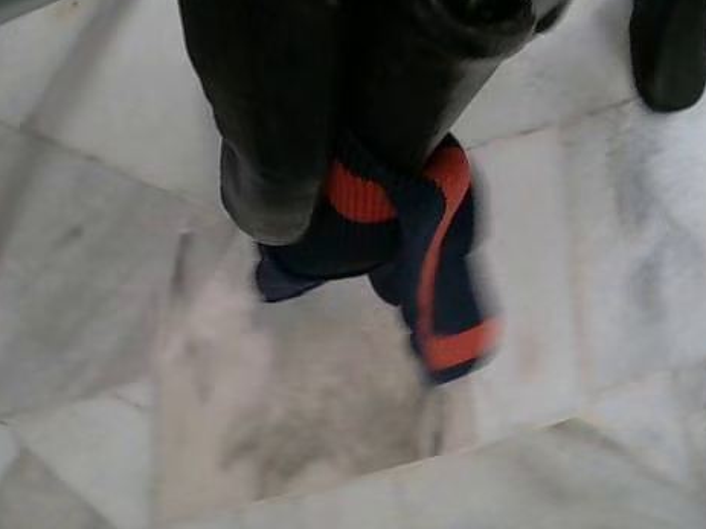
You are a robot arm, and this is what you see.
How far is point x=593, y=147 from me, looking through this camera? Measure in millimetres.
597 mm
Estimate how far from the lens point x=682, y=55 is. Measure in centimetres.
56.1 cm
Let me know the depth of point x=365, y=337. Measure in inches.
24.2 in
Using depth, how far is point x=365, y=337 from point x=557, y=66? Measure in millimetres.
318 mm
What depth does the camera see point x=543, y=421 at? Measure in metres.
0.629 m
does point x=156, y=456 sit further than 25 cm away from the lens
yes
